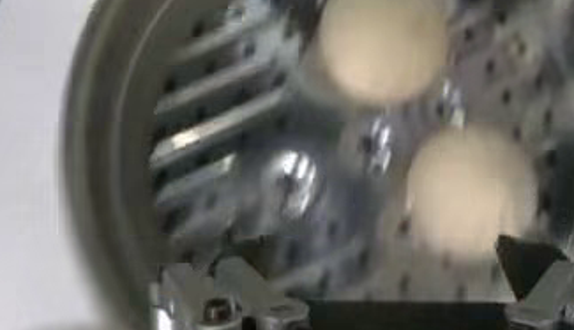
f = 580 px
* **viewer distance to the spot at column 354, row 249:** 33.5 cm
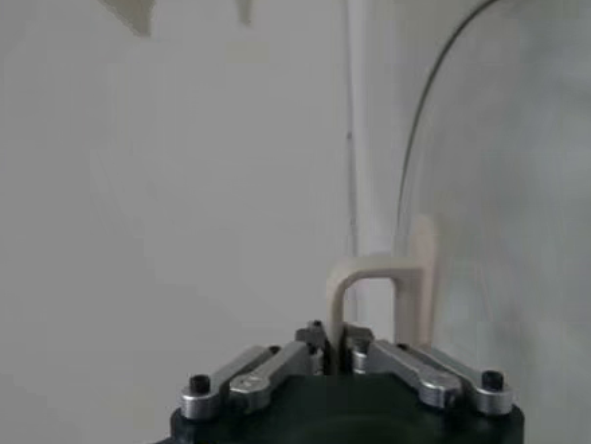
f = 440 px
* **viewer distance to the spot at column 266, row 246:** 54.2 cm
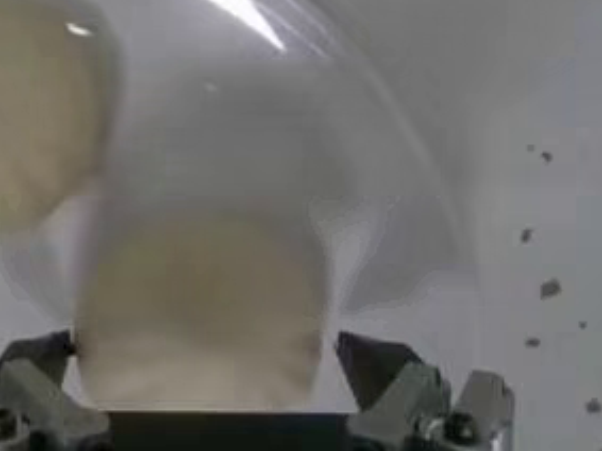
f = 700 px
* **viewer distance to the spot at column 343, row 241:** 24.7 cm
